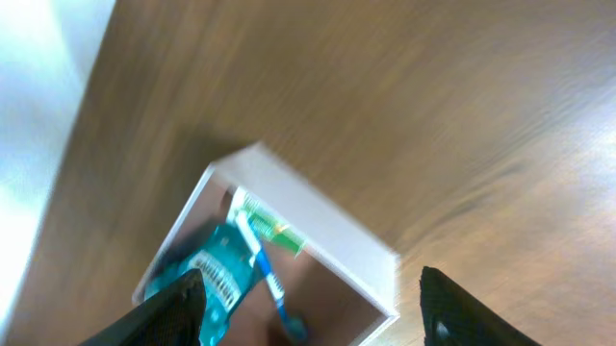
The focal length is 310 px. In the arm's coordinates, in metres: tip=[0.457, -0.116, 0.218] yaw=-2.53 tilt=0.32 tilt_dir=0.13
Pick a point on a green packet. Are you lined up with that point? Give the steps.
Green packet: at (272, 234)
Where the gripper would land: (372, 146)
Offset right in the picture ≈ -0.095 m
Offset up in the picture ≈ -0.095 m
Picture right, in the arm's axes = (cos(yaw), sin(yaw)) = (cos(-2.53), sin(-2.53)) = (-0.819, -0.574)
Picture up, in the arm's axes = (-sin(yaw), cos(yaw)) = (0.574, -0.819)
Move = offset right × picture right + offset up × picture up = -0.095 × (-0.819, -0.574) + (-0.095) × (0.574, -0.819) = (0.023, 0.132) m
Goal = tip + move = (0.457, -0.116) + (0.023, 0.132) = (0.480, 0.016) m
Length of the move = √(0.023² + 0.132²) = 0.134 m
Lined up (within 0.02 m)? 0.134 ≥ 0.02, so no
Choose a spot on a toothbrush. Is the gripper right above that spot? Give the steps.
Toothbrush: at (292, 322)
Where the gripper would land: (372, 146)
Offset right in the picture ≈ -0.082 m
Offset up in the picture ≈ -0.226 m
Picture right, in the arm's axes = (cos(yaw), sin(yaw)) = (cos(-2.53), sin(-2.53)) = (-0.819, -0.574)
Picture up, in the arm's axes = (-sin(yaw), cos(yaw)) = (0.574, -0.819)
Move = offset right × picture right + offset up × picture up = -0.082 × (-0.819, -0.574) + (-0.226) × (0.574, -0.819) = (-0.063, 0.232) m
Goal = tip + move = (0.457, -0.116) + (-0.063, 0.232) = (0.394, 0.116) m
Length of the move = √((-0.063)² + 0.232²) = 0.240 m
Lined up (within 0.02 m)? 0.240 ≥ 0.02, so no
